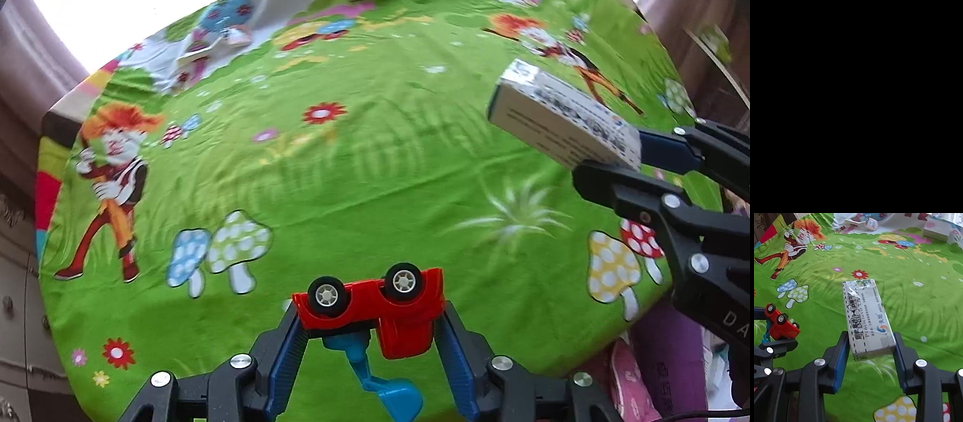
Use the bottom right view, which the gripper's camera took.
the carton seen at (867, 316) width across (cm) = 3.2
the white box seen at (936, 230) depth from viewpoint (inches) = 16.1
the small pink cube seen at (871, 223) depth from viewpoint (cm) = 48.8
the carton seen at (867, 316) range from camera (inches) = 4.5
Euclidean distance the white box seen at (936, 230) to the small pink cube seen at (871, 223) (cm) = 23.5
